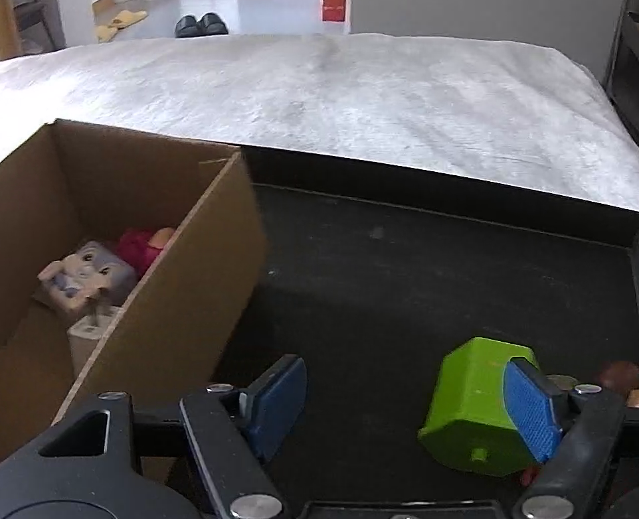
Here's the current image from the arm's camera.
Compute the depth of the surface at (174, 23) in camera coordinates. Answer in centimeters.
roughly 198.7 centimeters
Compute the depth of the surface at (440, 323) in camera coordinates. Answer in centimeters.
roughly 25.4 centimeters
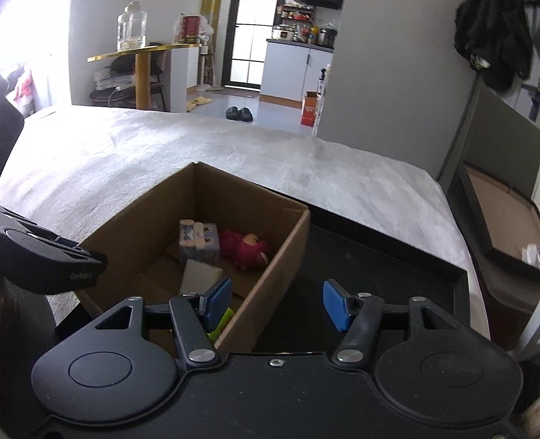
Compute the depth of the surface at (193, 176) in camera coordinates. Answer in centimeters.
roughly 26.2 centimeters
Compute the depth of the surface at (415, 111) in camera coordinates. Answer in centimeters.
roughly 116.7 centimeters
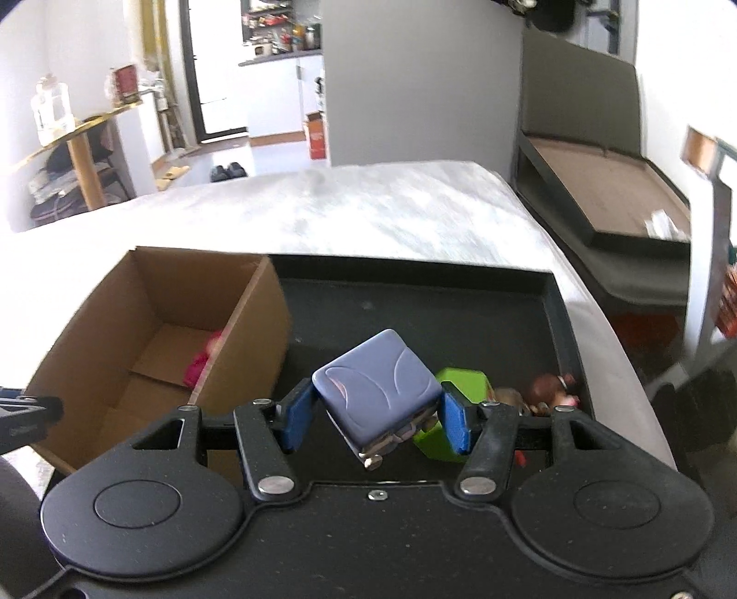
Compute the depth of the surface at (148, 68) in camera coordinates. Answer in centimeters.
roughly 183.6 centimeters
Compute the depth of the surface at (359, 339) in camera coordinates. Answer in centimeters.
roughly 27.8 centimeters
